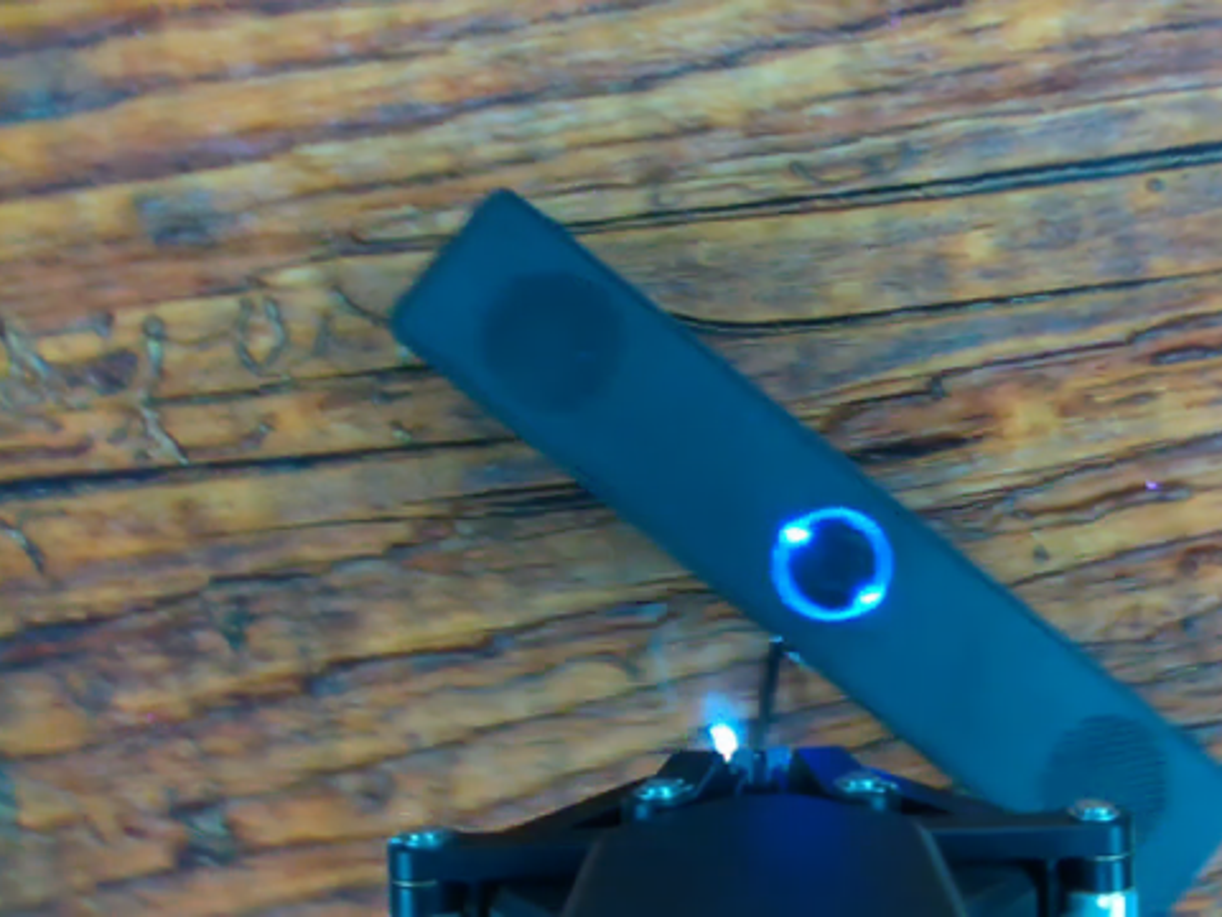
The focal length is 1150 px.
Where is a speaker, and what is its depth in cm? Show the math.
Location: (523, 319)
Edges: (442, 254), (1206, 860)
Apparent span = √((1206 − 442)² + (860 − 254)²) = 975 px
Real span ≈ 31.2 cm
Distance = focal length × real span ÷ apparent span = 1150 × 31.2 ÷ 975 = 36.8 cm
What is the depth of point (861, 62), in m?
0.41
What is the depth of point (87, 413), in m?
0.41
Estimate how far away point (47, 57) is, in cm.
40.0
